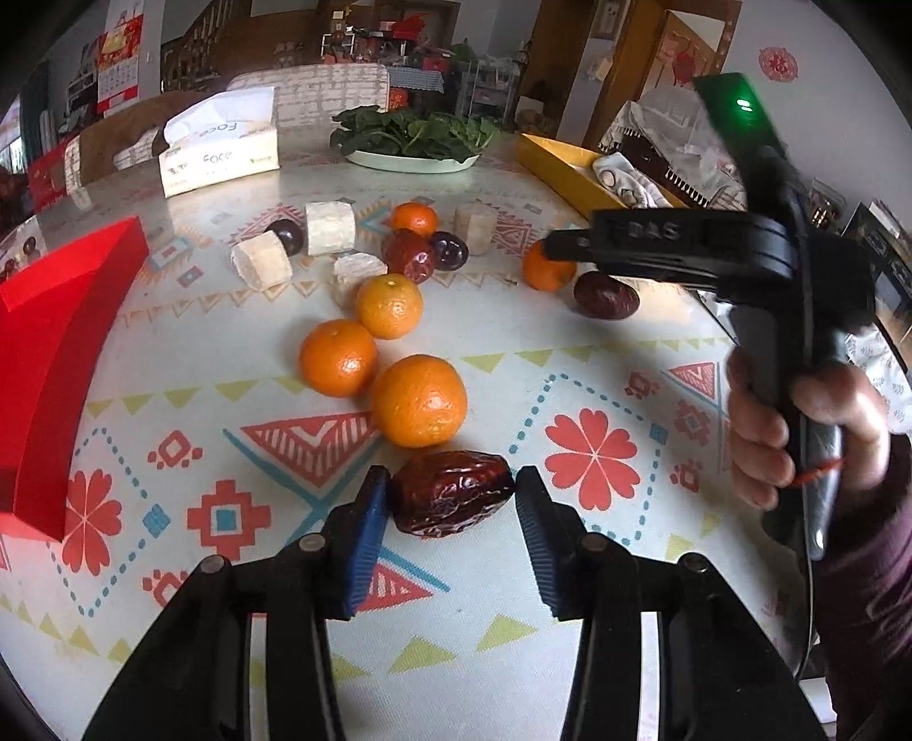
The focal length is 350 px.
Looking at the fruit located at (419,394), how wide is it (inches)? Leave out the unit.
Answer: 1.3
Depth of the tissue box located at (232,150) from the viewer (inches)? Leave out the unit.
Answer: 9.9
